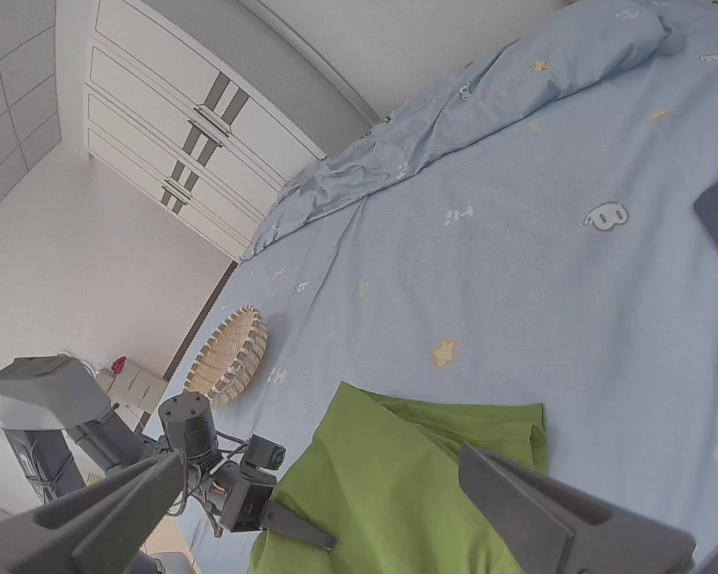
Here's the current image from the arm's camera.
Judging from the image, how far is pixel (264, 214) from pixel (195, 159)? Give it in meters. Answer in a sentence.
Going straight from pixel (264, 214) to pixel (195, 159) covers 0.58 m.
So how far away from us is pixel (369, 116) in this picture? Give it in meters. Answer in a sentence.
The estimated depth of pixel (369, 116) from the camera is 1.67 m.
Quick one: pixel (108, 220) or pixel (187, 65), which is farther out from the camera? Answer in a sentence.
Of pixel (187, 65) and pixel (108, 220), the more distant from the viewpoint is pixel (108, 220).
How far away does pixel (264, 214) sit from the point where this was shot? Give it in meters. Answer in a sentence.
Looking through the camera, pixel (264, 214) is about 1.92 m away.
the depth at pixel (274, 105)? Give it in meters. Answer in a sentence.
The distance from the camera to pixel (274, 105) is 1.23 m.
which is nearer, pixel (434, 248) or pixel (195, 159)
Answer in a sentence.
In the comparison between pixel (434, 248) and pixel (195, 159), the closer to the camera is pixel (434, 248).
